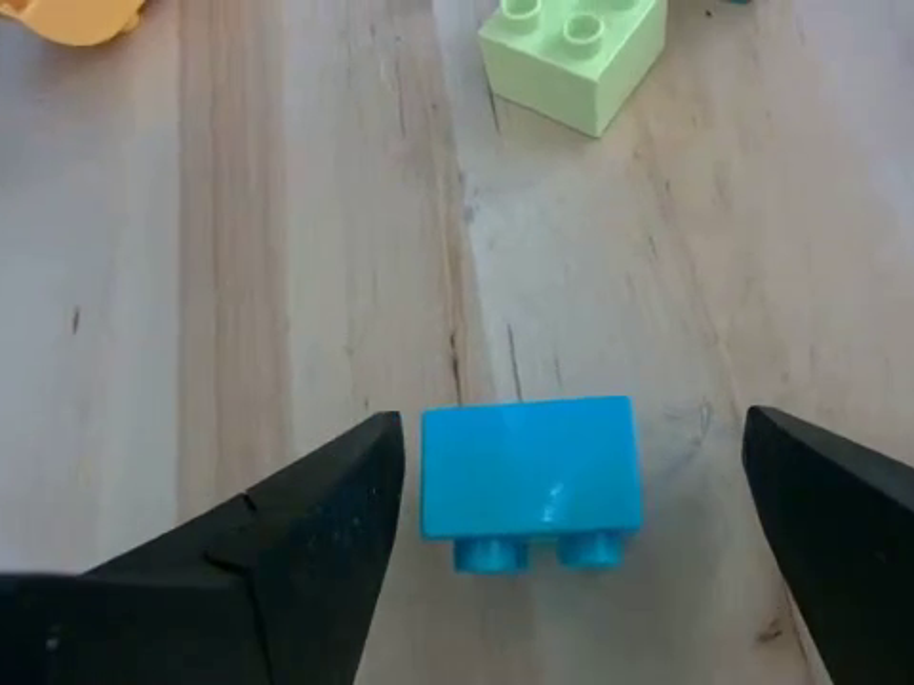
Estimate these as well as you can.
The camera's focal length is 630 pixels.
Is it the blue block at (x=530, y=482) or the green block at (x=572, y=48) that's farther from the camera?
The green block.

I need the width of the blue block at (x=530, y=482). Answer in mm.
20 mm.

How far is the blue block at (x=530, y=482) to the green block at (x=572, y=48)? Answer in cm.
9.3 cm.

